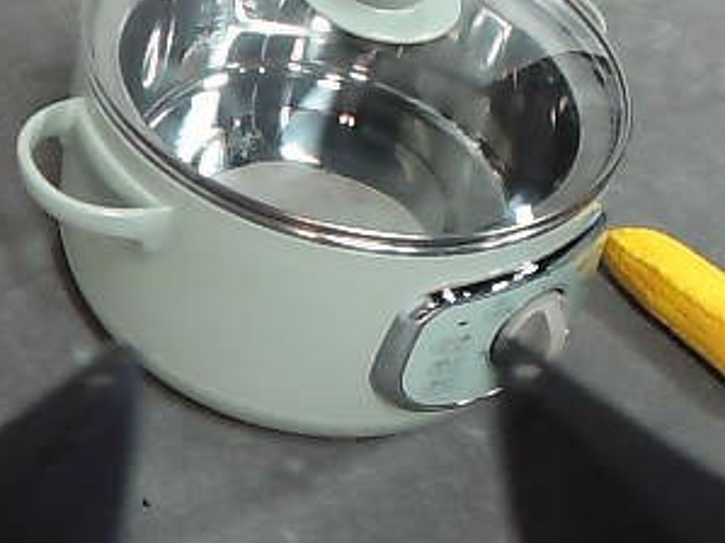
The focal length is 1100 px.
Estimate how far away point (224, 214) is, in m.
0.396
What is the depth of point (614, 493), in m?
0.093
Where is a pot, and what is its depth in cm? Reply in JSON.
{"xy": [338, 132], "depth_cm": 59.4}
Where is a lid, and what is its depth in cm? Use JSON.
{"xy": [403, 119], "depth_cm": 58.3}
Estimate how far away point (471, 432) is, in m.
0.506
